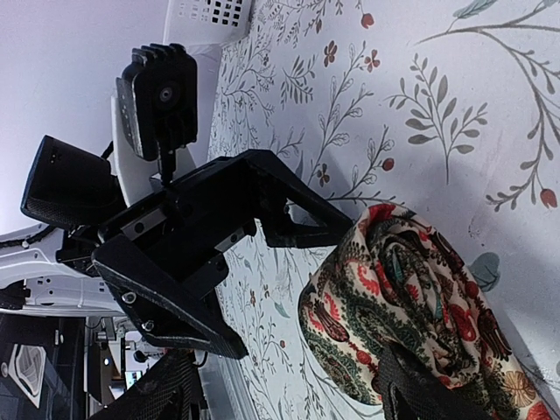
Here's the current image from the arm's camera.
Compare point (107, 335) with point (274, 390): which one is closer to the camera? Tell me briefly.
Point (274, 390) is closer.
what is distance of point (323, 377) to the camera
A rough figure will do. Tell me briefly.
18cm from the camera.
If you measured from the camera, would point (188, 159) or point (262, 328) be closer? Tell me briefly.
The closer one is point (188, 159).
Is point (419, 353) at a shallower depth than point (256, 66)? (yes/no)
Yes.
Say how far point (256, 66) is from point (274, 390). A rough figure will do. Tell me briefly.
About 34cm.
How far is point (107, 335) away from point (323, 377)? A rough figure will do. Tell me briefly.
Around 98cm.
